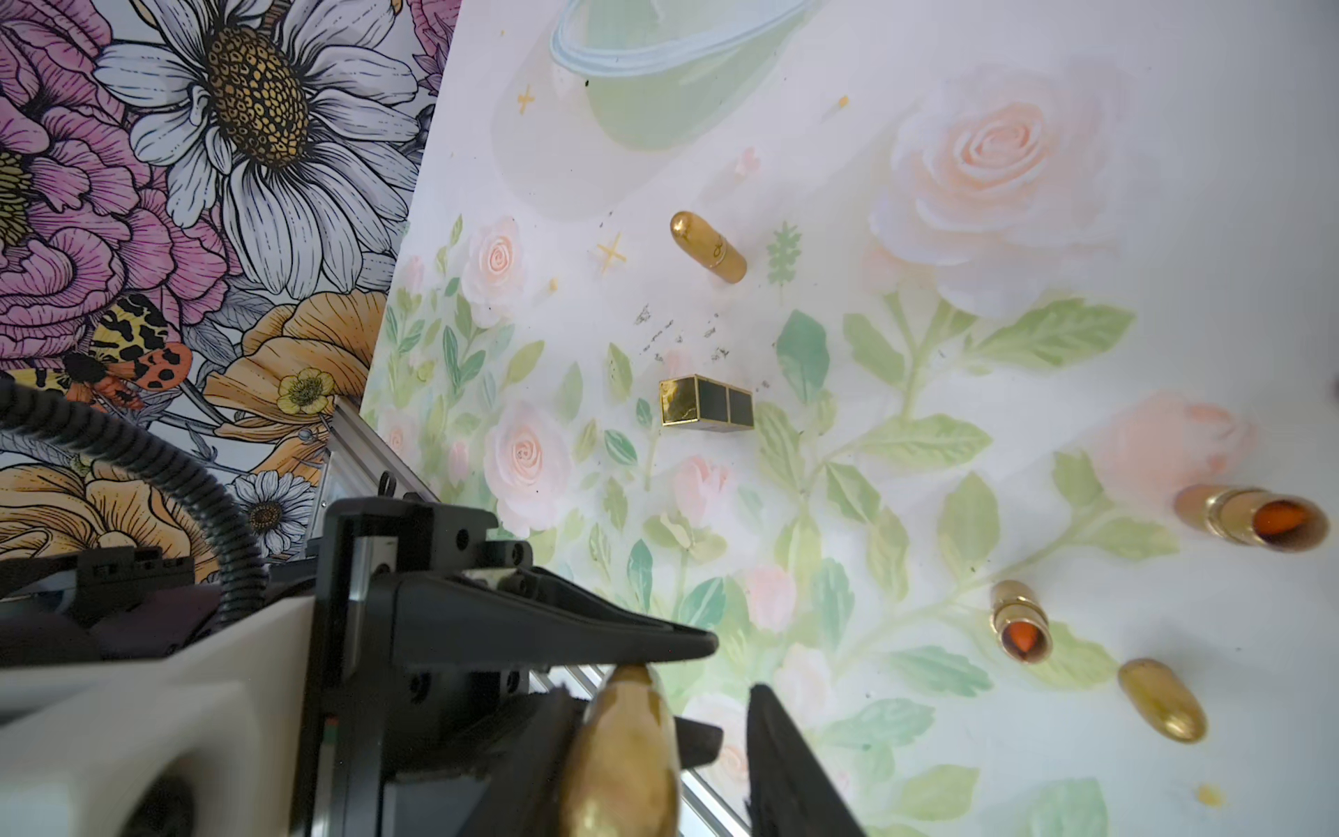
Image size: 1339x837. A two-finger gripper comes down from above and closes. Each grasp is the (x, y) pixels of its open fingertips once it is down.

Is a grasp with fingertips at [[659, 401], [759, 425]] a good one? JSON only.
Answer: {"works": true}

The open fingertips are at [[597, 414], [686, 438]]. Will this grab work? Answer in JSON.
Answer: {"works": false, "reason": "finger_hits_object"}

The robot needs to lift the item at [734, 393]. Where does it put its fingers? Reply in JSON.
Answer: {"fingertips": [[657, 400], [764, 414]]}

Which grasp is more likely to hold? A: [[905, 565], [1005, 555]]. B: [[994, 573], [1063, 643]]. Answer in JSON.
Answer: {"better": "B", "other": "misses"}

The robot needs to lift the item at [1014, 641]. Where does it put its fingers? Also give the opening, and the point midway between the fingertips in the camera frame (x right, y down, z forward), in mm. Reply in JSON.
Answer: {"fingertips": [[962, 619], [1075, 609]], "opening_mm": 41, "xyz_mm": [156, 72, 204]}

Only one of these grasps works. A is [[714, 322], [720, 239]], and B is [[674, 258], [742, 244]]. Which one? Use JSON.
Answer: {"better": "B", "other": "finger_hits_object"}

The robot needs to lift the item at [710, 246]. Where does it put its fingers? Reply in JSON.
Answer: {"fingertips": [[687, 277], [728, 214]]}

